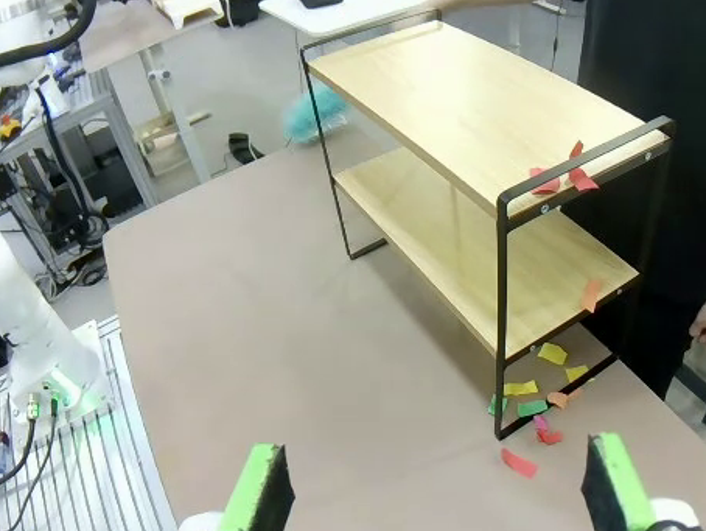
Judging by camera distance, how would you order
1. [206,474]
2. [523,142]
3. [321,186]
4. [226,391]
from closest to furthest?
[523,142]
[206,474]
[226,391]
[321,186]

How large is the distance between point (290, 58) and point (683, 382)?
327.6cm

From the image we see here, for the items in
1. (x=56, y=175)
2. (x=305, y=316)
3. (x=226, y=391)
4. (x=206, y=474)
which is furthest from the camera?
(x=56, y=175)

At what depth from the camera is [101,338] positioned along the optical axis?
3.548ft

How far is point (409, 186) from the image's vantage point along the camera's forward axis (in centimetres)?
75.8

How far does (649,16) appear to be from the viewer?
1.864ft

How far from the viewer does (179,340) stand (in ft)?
2.808

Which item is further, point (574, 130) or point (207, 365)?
point (207, 365)

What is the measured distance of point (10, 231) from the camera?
2.207m

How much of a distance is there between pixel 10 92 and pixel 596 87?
2.798 meters

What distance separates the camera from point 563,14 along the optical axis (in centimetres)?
360.8

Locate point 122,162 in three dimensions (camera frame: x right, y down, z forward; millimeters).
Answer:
(-1185, -524, 2680)

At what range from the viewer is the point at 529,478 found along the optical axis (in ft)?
1.954

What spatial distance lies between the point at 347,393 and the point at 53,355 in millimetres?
570

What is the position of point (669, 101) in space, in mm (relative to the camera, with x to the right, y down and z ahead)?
(388, -207, 599)

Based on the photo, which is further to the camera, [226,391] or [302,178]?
[302,178]

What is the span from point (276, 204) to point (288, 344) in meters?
0.343

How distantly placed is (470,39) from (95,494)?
90.5 centimetres

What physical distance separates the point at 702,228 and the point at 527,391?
0.335 m

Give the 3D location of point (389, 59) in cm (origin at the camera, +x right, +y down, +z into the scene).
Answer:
(4.1, -24.9, 64.9)

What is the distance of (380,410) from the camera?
2.305 ft

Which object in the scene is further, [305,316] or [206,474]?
[305,316]

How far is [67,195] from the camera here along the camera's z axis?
2.354 metres
